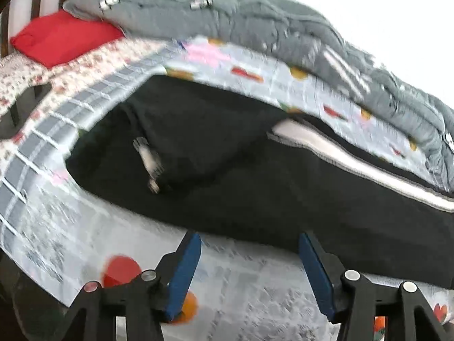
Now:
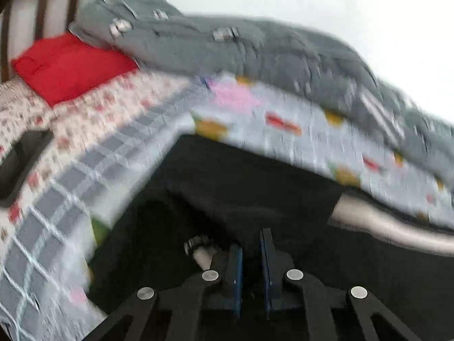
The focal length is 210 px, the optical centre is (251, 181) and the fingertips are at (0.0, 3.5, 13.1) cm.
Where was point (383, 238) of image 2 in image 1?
[326, 158]
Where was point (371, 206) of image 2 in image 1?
[316, 133]
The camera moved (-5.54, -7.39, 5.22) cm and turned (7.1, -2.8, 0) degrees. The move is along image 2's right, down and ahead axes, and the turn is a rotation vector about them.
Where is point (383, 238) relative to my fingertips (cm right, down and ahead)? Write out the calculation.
Same point in image 1: (326, 158)
Lens distortion: too large to triangulate
Estimated depth ~ 22.2 cm
Right of the camera ~ 16.9 cm
Down from the camera ~ 7.3 cm
From the fingertips = (right, down, depth) - fingertips = (16.9, 7.3, 22.2) - (0.0, 3.5, 13.1) = (16.9, 3.8, 9.1) cm
Would the fingertips close on that exact spot? no
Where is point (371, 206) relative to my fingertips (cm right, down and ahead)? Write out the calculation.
Same point in image 1: (316, 133)
Lens distortion: too large to triangulate
Estimated depth ~ 25.4 cm
Right of the camera ~ 16.6 cm
Down from the camera ~ 3.5 cm
From the fingertips = (right, down, depth) - fingertips = (16.6, 3.5, 25.4) - (0.0, 3.5, 13.1) = (16.6, 0.0, 12.3) cm
Would the fingertips close on that exact spot? no
